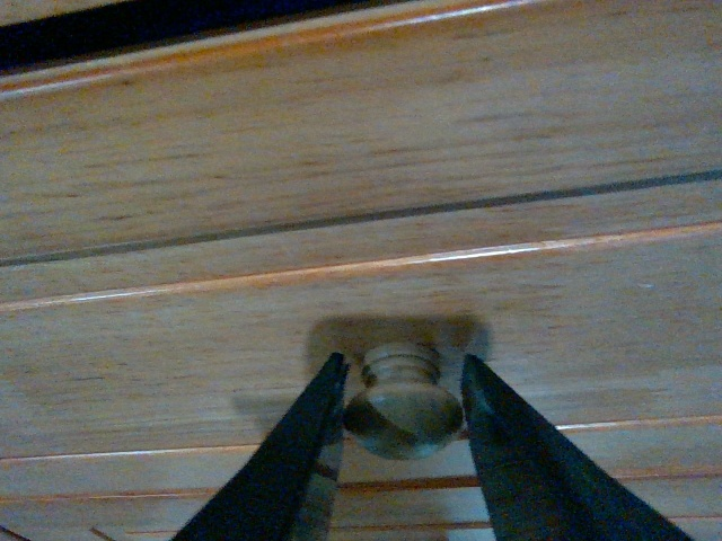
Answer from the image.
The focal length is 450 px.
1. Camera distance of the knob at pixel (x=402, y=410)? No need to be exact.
9 cm
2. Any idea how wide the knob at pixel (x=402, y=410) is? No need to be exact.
2 cm
